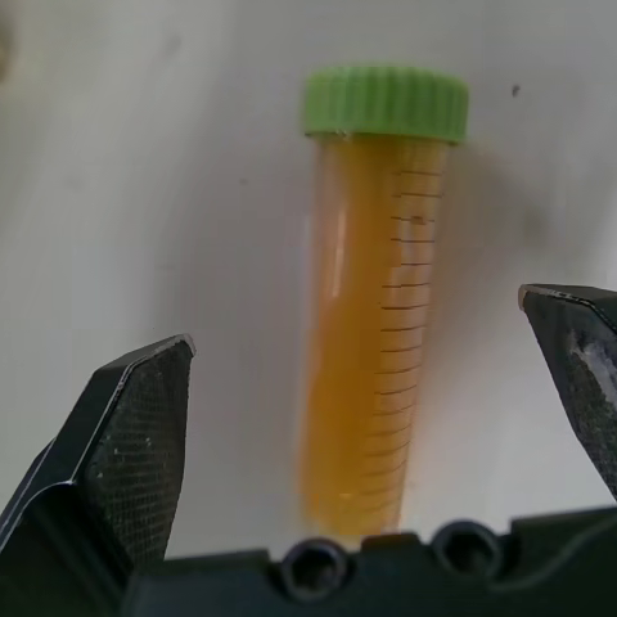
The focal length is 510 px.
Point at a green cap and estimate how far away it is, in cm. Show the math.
Pixel: (348, 99)
Edges: (305, 97), (467, 106)
Size in pixels = sqrt((467 - 305)**2 + (106 - 97)**2) = 162 px
Physical size ~ 3.3 cm
Depth = focal length * physical size / size in pixels = 510 * 3.3 / 162 = 10.4 cm
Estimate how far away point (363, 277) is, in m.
0.10
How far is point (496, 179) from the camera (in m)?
0.12
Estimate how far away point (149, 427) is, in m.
0.08
